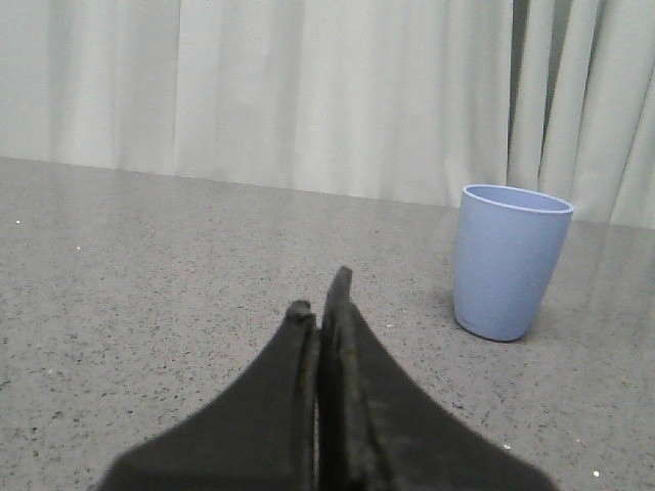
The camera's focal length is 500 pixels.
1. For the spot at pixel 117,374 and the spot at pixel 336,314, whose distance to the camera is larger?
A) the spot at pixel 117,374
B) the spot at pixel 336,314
A) the spot at pixel 117,374
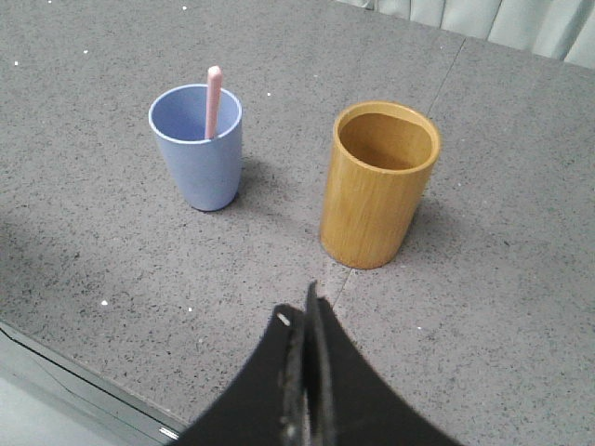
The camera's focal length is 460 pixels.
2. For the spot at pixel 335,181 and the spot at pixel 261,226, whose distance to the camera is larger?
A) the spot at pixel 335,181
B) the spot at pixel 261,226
B) the spot at pixel 261,226
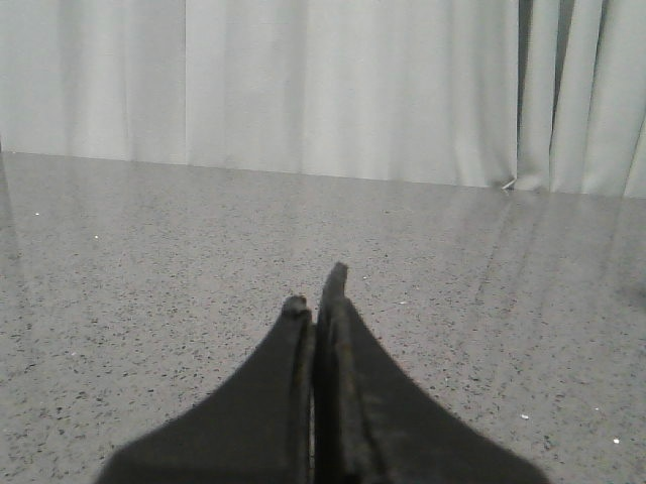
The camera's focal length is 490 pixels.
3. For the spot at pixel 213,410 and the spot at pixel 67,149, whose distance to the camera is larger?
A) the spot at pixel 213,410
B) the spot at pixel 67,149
B) the spot at pixel 67,149
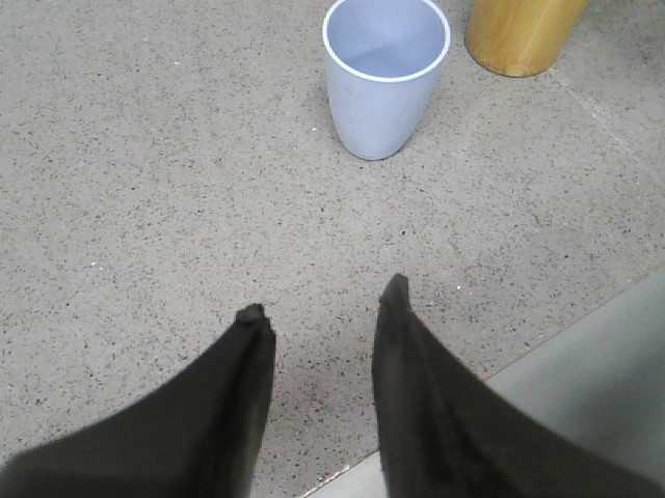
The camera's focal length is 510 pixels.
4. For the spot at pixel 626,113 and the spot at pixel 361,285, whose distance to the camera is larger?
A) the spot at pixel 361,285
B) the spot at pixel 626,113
B) the spot at pixel 626,113
